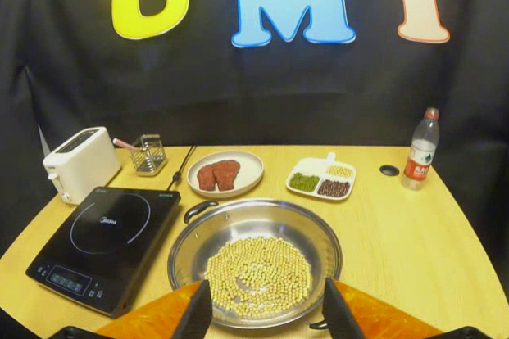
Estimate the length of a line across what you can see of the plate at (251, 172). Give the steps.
Real size: about 20.6 cm
Edges: (187, 180), (263, 168)
Size in the image = sqrt((263 - 187)^2 + (180 - 168)^2) = 77 px
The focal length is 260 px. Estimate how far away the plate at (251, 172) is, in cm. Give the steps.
Depth = focal length * real size / size in the image = 260 * 20.6 / 77 = 69.6 cm
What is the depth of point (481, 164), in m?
0.687
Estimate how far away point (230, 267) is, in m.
0.429
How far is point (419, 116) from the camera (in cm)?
71.6
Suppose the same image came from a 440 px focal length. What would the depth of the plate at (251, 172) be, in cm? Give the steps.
Depth = focal length * real size / size in the image = 440 * 20.6 / 77 = 117.7 cm
